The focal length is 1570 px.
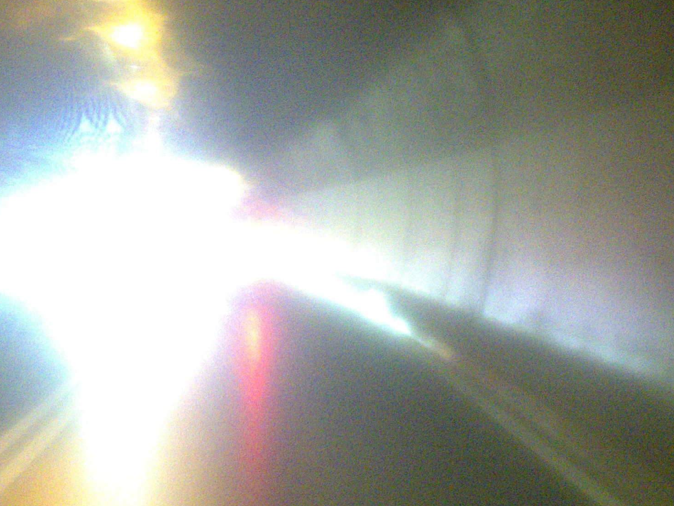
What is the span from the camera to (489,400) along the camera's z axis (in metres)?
13.8

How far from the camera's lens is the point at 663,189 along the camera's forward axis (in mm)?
14315

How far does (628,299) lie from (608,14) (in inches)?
112

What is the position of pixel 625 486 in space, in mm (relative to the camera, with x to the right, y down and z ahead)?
(1640, 1317, 8980)

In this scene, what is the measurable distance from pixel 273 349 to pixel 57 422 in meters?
18.8

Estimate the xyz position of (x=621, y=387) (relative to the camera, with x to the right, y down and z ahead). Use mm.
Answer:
(2515, 1185, 13937)

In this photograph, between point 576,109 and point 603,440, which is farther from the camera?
point 576,109

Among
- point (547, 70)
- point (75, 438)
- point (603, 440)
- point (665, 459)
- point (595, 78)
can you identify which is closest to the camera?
point (665, 459)

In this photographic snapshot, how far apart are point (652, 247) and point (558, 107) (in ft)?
16.6

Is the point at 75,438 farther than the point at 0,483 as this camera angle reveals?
Yes

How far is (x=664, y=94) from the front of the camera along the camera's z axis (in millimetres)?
14404

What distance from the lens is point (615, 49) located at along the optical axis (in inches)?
615

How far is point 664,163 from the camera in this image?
1436cm

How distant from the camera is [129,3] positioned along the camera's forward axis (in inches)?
925

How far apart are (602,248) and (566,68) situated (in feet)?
8.76

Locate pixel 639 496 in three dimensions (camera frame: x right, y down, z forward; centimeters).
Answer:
(165, 132, 859)

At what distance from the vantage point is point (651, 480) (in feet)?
29.2

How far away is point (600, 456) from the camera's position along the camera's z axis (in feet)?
32.4

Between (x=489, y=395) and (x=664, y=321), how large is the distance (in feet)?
5.45

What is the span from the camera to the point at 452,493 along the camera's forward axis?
9.04m

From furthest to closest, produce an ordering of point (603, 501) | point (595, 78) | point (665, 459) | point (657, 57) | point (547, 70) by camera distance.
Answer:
point (547, 70) → point (595, 78) → point (657, 57) → point (665, 459) → point (603, 501)

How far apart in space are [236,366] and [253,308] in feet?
3.86
